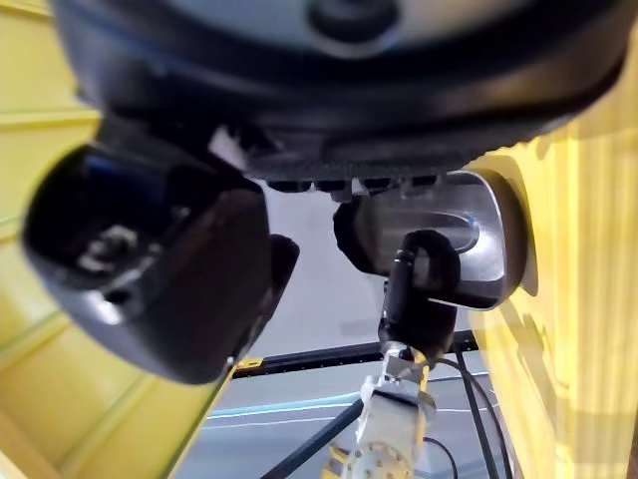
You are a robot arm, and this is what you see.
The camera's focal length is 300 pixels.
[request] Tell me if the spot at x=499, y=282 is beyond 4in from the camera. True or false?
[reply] true
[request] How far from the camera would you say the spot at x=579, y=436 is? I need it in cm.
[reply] 21.0cm
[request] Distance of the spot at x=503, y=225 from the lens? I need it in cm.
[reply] 23.4cm
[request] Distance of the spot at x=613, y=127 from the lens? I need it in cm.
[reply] 12.2cm
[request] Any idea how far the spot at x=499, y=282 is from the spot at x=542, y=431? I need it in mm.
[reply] 153mm
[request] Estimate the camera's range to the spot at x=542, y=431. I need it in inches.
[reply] 11.2in
